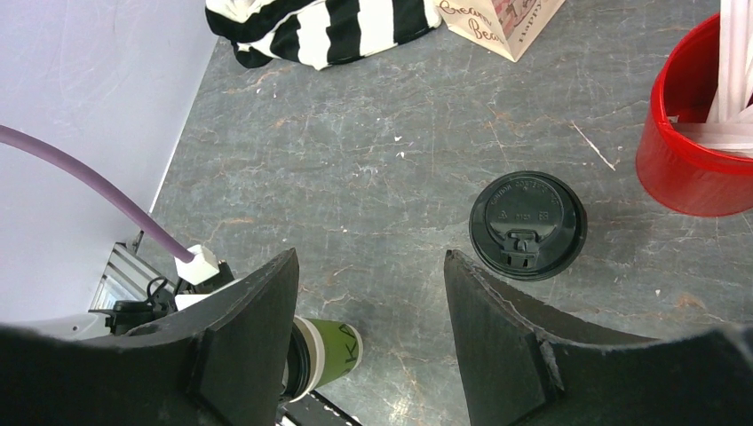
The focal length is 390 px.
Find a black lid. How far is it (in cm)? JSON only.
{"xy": [529, 226], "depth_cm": 30.0}
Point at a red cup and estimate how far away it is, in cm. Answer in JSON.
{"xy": [696, 179], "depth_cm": 26.1}
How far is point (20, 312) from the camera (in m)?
0.724
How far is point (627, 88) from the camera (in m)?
0.391
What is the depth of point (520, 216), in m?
0.305
